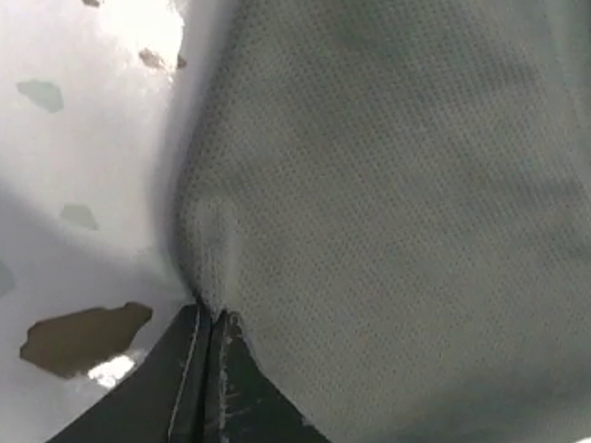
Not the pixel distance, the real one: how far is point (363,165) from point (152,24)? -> The vector from point (363,165) to point (152,24) has a length of 53 millimetres.
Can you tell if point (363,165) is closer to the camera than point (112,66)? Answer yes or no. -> no
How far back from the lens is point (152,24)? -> The camera's distance to point (152,24) comes out to 130 millimetres.
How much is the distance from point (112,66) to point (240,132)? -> In the real scene, point (112,66) and point (240,132) are separated by 28 millimetres, point to point.
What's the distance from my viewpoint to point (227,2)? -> The image puts point (227,2) at a depth of 135 millimetres.
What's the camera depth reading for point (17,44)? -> The depth of point (17,44) is 121 millimetres.
